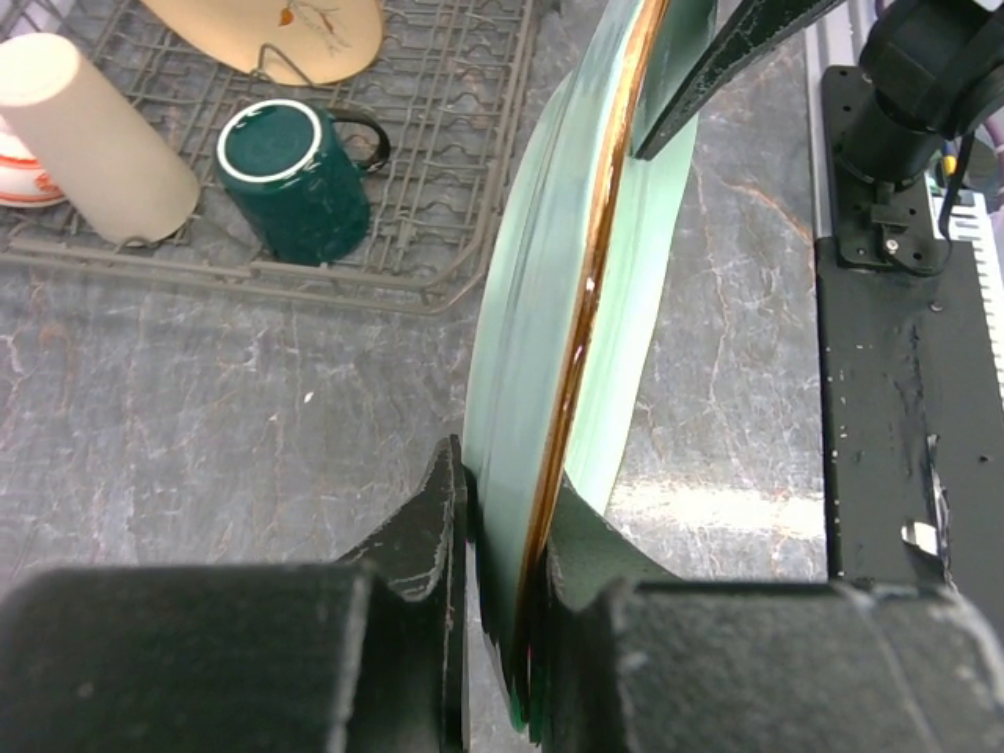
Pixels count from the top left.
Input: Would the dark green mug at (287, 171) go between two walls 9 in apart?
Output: Yes.
